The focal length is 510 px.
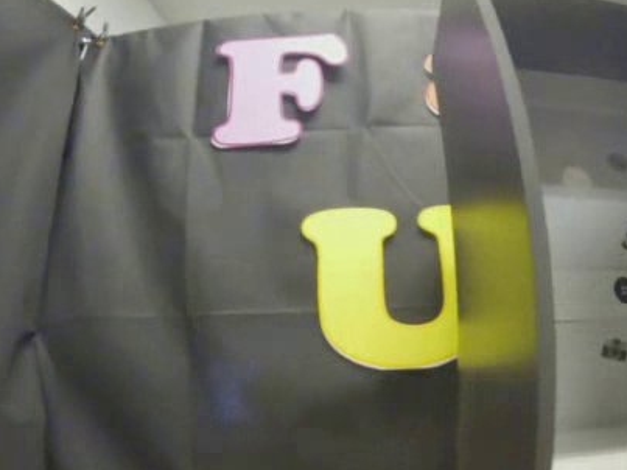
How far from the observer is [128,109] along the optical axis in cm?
108.2

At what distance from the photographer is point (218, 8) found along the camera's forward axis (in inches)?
106.51

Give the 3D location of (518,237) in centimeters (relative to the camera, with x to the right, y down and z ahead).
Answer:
(18.1, -0.3, 41.6)

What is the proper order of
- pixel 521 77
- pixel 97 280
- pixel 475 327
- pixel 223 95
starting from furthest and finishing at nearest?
pixel 223 95 > pixel 97 280 > pixel 521 77 > pixel 475 327

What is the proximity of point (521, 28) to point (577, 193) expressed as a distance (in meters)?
0.306

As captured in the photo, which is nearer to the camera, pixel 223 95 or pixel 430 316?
pixel 430 316

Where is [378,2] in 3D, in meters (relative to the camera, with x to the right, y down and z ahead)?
(0.376, -1.539, 2.570)

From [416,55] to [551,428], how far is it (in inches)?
40.10

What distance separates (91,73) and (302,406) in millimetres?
1019

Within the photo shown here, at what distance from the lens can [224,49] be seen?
44.47 inches

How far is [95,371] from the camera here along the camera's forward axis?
0.869 metres

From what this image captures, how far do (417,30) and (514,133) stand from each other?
34.67 inches

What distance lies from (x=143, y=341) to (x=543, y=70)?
0.935 m

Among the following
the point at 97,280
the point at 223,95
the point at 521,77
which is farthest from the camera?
the point at 223,95

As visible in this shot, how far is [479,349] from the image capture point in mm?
556

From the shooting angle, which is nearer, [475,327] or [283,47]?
[475,327]

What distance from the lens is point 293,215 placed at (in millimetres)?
970

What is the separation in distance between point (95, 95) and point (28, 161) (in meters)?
0.259

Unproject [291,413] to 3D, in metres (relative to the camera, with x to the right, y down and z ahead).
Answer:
(-0.038, 0.363, 0.842)

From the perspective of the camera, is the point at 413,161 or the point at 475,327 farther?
the point at 413,161

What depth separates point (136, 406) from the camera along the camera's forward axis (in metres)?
0.855

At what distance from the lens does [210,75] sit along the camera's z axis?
1.112 meters

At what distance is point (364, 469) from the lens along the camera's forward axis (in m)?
0.795
